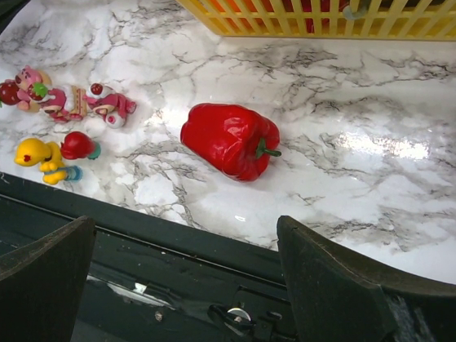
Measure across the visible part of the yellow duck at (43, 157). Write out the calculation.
True span: about 8.1 cm
Endpoints: (21, 143), (76, 179)
Span in pixels = sqrt((76 - 21)^2 + (179 - 143)^2) = 66 px
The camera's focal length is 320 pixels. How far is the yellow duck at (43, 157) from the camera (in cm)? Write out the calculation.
Distance = focal length * true span / span in pixels = 320 * 8.1 / 66 = 39.3 cm
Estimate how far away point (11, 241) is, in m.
0.47
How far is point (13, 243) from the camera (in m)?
0.47
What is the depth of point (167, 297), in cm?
38.1
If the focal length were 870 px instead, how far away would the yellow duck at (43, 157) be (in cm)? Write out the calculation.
Distance = focal length * true span / span in pixels = 870 * 8.1 / 66 = 106.8 cm
